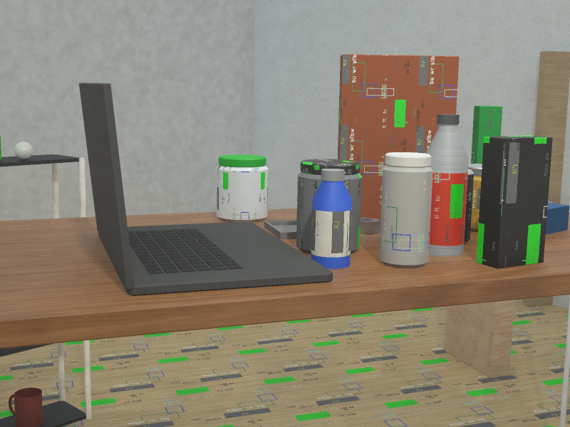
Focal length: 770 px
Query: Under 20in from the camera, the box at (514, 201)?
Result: nope
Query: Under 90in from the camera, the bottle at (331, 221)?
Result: yep
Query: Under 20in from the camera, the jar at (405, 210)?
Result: nope
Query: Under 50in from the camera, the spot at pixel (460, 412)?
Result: nope
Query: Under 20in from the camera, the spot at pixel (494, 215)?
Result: nope
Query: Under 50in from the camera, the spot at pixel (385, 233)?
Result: yep
